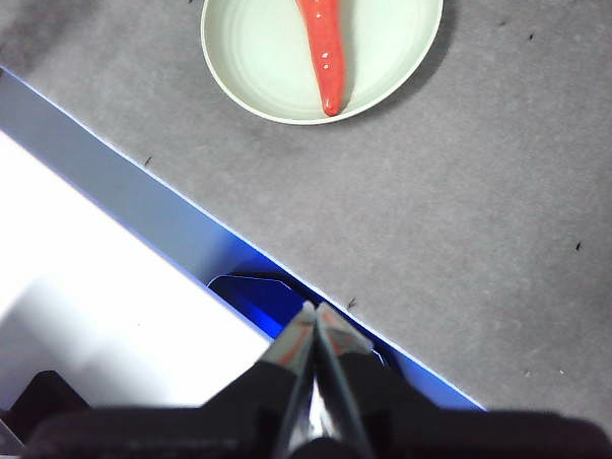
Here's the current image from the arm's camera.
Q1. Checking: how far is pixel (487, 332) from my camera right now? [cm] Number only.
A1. 31.6

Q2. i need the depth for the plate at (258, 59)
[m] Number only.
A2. 0.403

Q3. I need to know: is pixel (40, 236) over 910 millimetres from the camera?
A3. nope

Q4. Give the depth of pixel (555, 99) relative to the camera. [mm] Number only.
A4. 337

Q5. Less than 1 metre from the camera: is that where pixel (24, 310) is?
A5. yep

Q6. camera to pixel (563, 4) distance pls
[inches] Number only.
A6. 13.8

